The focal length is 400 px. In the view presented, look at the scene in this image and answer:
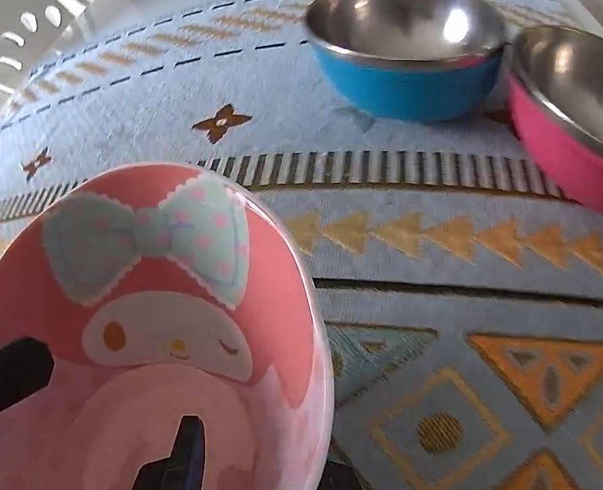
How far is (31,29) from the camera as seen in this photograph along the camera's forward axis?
0.57m

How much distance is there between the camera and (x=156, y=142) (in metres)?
0.29

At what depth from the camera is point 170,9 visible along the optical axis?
454mm

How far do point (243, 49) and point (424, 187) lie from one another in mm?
221

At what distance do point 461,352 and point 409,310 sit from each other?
31 mm

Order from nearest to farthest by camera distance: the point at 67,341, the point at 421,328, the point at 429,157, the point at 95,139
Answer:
the point at 67,341
the point at 421,328
the point at 429,157
the point at 95,139

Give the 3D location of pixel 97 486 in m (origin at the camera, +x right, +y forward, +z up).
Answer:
(-0.078, 0.120, -0.091)

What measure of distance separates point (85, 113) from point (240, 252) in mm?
333

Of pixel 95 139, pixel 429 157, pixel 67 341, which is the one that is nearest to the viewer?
pixel 67 341

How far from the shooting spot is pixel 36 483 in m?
0.10

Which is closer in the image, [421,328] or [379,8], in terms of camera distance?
[421,328]

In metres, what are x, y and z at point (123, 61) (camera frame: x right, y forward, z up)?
(-0.190, 0.396, 0.221)

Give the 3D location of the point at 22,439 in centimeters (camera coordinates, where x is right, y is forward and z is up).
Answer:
(-10.2, 10.9, -6.8)

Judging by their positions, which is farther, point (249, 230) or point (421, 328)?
point (421, 328)

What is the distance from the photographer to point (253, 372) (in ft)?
0.44

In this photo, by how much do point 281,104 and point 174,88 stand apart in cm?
11.4

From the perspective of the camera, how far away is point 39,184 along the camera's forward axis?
12.13 inches

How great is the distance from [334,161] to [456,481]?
18.0 cm

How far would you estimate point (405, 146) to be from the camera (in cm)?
23.2

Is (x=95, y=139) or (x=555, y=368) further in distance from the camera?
(x=95, y=139)

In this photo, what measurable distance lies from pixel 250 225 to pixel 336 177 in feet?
0.41

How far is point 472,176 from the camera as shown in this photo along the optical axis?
0.697 feet

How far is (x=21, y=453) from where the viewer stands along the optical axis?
0.10 metres
